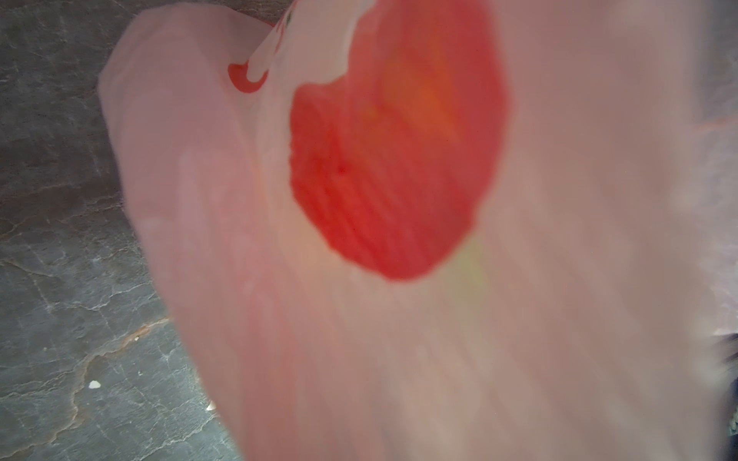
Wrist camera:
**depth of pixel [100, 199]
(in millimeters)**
184 millimeters.

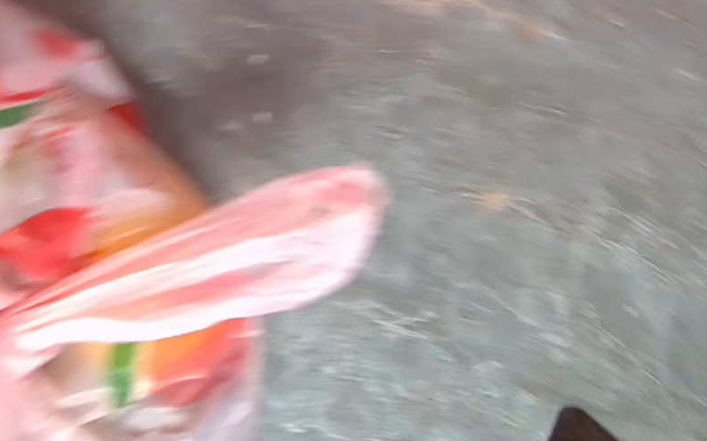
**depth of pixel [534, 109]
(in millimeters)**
381 millimeters.

